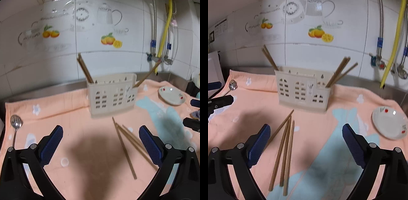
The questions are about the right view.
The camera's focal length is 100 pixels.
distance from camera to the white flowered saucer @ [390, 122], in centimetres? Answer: About 30.5 centimetres.
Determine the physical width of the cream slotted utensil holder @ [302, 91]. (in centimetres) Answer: About 18.6 centimetres.
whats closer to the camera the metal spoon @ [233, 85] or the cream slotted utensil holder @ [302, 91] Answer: The cream slotted utensil holder.
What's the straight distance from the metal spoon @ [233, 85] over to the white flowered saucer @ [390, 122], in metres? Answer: About 0.818 metres.
